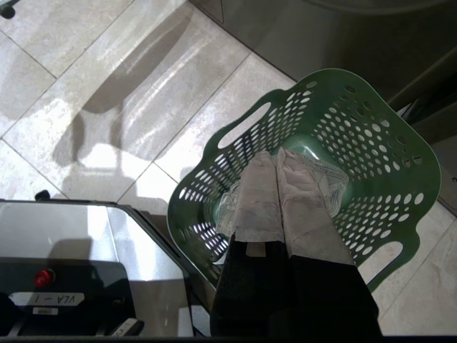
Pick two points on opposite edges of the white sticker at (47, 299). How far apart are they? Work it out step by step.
True size ≈ 12.0 cm
Endpoints: (10, 299), (84, 299)
Size in pixels = 84 − 10 = 74 px
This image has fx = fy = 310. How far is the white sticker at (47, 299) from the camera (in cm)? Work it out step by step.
Depth = focal length × true size / size in pixels = 310 × 12.0 / 74 = 50.3 cm
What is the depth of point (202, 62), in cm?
80.1
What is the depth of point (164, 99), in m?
0.79
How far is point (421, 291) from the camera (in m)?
0.73
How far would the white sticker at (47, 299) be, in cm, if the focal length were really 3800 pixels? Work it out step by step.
Depth = focal length × true size / size in pixels = 3800 × 12.0 / 74 = 616.2 cm
